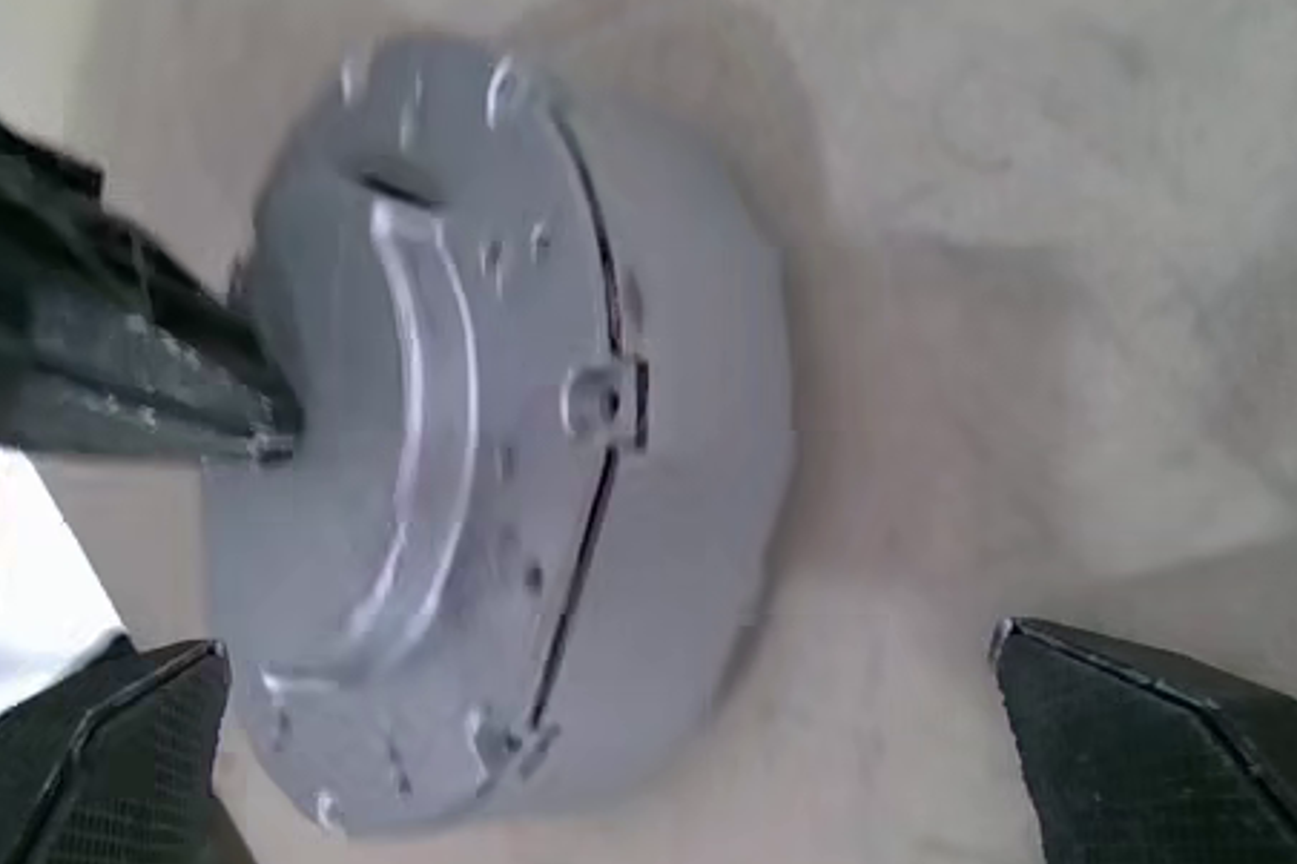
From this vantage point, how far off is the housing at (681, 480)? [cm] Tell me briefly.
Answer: The housing at (681, 480) has a depth from the camera of 10.6 cm.
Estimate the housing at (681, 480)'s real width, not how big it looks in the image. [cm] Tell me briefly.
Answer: The housing at (681, 480) is roughly 5.4 cm across.
